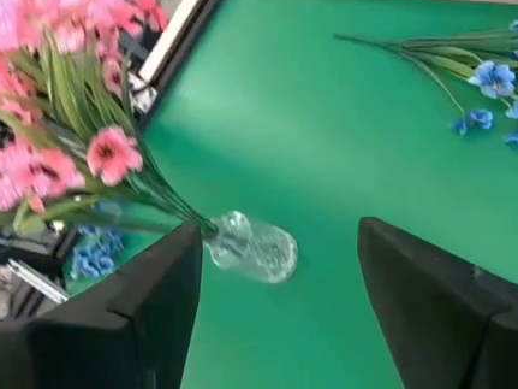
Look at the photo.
the bloom located at [114, 158] horizontal offset from tool tip (inches; count right as positive) = -3.1
gripper advance to level with the bloom located at [114, 158] (inches) = 4.3
